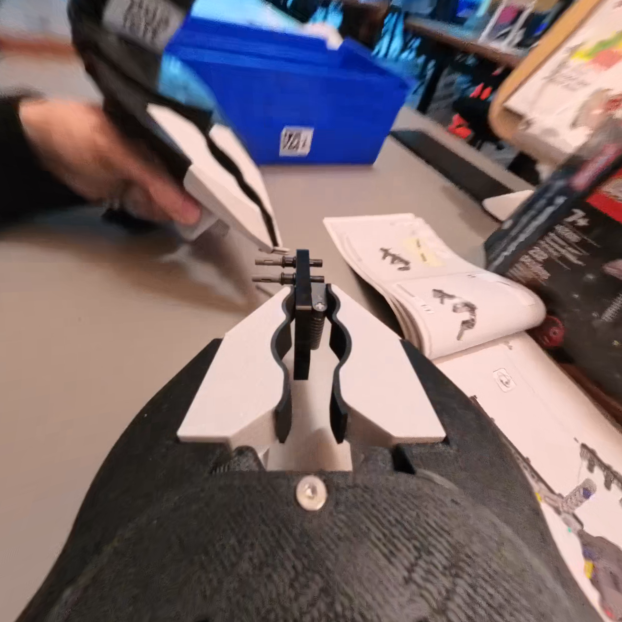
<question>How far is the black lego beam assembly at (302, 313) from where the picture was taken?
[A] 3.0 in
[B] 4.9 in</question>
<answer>B</answer>
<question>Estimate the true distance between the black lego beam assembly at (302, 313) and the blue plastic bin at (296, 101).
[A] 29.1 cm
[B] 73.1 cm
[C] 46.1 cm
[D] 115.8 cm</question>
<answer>A</answer>
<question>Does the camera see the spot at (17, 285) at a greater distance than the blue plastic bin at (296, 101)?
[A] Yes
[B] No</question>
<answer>B</answer>
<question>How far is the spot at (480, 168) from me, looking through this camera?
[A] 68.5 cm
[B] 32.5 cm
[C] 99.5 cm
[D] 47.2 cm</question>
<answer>D</answer>
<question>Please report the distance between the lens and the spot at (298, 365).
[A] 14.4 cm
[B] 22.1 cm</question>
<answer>A</answer>
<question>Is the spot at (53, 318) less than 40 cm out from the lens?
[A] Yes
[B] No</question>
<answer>A</answer>
